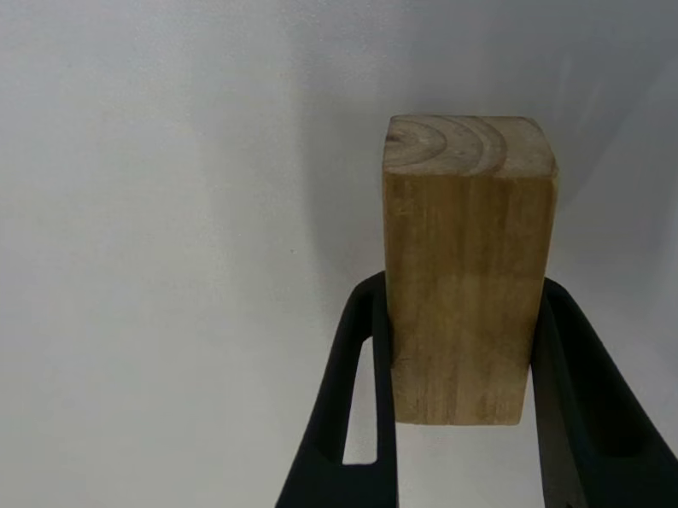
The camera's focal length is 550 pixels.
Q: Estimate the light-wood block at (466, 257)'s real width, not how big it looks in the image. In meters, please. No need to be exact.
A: 0.03 m
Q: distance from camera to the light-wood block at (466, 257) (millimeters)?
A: 95 mm
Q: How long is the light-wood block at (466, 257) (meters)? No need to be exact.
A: 0.06 m
